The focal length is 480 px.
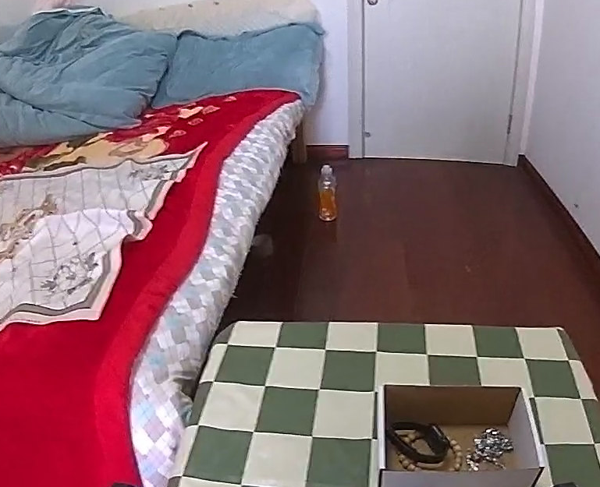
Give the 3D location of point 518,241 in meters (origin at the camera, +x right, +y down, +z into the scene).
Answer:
(0.889, -0.034, 1.825)

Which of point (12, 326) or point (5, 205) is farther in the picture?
point (5, 205)

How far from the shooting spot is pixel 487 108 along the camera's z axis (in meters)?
2.417

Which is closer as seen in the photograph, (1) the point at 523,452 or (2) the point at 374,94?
(1) the point at 523,452

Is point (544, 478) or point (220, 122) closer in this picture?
point (544, 478)

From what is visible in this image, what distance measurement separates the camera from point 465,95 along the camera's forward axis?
94.34 inches

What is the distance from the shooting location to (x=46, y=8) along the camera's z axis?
192.6 cm

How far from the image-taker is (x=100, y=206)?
1153 millimetres

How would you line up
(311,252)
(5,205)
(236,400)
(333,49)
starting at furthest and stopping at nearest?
(333,49)
(311,252)
(5,205)
(236,400)

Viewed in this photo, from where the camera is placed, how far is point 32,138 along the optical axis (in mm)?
1808

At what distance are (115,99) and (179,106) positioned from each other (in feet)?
0.964

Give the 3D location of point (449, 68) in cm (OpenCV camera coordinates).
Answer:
(75.6, -96.1, 233.5)

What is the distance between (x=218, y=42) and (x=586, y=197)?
5.926ft

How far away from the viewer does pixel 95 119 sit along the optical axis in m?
1.851

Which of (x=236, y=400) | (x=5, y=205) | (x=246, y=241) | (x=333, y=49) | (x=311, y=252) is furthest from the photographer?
(x=333, y=49)

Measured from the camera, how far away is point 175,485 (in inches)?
20.16

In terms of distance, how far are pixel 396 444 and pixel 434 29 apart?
226.2 cm

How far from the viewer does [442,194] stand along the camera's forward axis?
222.0cm

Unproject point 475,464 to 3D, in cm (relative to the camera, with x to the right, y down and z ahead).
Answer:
(21.2, 26.2, 50.3)

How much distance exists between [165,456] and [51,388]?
20.1 centimetres

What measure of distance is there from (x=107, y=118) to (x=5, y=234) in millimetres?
899

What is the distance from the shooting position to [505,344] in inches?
27.14

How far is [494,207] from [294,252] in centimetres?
97.7
